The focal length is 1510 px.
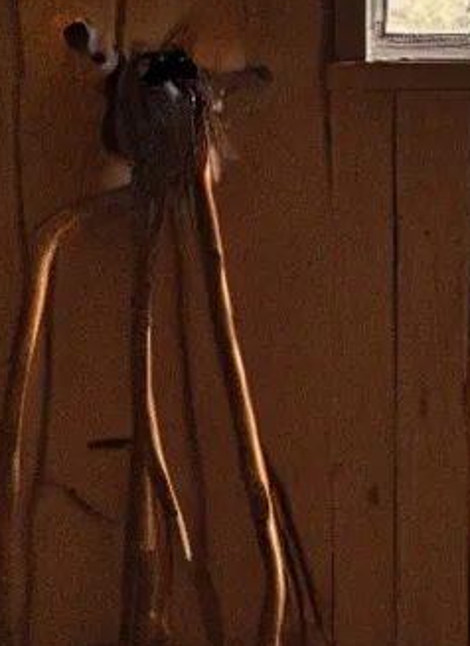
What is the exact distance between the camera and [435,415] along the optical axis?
2.52m

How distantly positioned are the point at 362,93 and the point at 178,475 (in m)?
0.70

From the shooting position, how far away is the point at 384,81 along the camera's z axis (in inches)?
95.2

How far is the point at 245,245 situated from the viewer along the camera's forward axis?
2504mm

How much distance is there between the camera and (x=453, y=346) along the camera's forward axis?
8.22 feet

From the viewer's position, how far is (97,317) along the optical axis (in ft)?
8.30

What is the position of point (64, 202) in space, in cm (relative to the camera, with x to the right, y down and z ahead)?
(-28, -20, 251)

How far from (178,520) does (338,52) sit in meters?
0.79

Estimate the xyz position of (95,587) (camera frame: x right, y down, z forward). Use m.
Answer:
(-0.23, 0.45, 2.57)

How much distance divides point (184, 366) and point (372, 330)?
318mm

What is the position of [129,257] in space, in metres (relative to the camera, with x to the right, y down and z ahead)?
(-0.17, -0.11, 2.50)

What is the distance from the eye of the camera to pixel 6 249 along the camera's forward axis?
2.53 m

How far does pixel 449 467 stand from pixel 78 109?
86 cm

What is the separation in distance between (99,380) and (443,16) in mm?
831

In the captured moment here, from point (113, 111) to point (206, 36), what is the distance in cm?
21

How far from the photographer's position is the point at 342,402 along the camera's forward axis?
2523mm

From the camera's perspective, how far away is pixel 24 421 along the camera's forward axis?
8.39ft

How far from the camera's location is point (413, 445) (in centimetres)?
252
